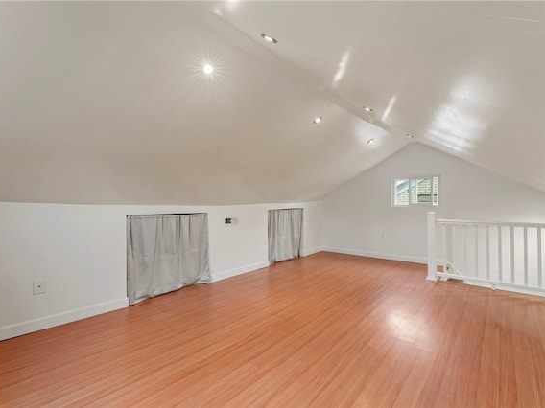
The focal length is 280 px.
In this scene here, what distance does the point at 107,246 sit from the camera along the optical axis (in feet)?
10.8

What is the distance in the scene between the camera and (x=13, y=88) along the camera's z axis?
179 centimetres

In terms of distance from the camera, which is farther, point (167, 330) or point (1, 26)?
point (167, 330)

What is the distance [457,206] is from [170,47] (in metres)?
5.52

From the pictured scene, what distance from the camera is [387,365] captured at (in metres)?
2.14

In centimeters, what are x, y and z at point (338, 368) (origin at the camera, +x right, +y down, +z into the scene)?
(51, 128, 212)

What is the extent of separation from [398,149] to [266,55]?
458 cm

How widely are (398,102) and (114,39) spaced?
1.99 m

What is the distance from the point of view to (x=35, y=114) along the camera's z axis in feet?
6.53

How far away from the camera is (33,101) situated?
1900mm

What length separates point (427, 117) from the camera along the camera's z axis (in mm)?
2201

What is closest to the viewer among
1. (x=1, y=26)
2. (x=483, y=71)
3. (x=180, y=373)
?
(x=483, y=71)

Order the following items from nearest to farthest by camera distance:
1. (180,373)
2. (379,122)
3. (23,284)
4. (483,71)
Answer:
(483,71) → (180,373) → (23,284) → (379,122)

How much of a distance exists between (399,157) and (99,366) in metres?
5.97

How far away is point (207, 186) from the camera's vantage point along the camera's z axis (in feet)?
12.6

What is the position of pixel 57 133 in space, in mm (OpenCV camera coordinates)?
(-1690, -554, 2203)

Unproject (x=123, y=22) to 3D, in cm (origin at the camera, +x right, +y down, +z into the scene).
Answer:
(-90, -109, 168)

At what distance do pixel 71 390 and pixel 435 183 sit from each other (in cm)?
616

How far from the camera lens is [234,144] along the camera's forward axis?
3.25 m

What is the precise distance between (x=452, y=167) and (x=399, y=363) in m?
4.44

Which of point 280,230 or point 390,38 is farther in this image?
point 280,230

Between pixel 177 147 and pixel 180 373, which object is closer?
pixel 180 373

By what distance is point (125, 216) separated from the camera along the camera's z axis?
3464 mm
